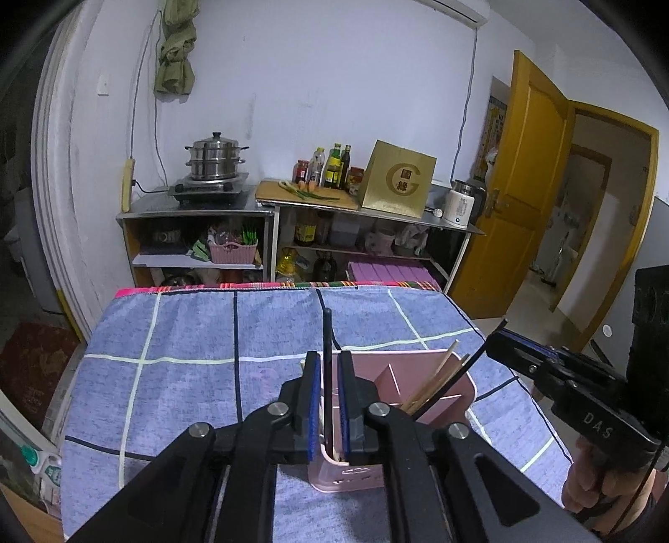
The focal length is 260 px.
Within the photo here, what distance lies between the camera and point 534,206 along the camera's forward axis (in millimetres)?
1280

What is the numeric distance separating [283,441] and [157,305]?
45.1 cm

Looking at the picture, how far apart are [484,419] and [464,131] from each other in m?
1.724

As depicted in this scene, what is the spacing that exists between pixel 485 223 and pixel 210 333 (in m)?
1.497

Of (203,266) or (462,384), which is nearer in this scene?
(462,384)

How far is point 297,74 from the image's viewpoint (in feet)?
3.286

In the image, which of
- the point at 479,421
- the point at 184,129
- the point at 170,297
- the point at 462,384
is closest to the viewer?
the point at 462,384

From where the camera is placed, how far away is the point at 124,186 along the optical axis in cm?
77.0

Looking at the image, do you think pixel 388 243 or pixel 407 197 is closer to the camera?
pixel 407 197

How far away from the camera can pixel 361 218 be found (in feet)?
4.902

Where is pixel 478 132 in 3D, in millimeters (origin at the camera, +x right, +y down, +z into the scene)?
(1012, -1100, 1290)

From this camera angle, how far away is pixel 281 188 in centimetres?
110.6

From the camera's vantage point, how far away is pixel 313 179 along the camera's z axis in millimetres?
1330

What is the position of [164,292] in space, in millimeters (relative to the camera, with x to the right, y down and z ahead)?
(-323, 0, 421)

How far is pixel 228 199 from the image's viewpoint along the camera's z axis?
962 millimetres

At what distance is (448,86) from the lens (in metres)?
1.096

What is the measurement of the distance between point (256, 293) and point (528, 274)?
3.601 meters
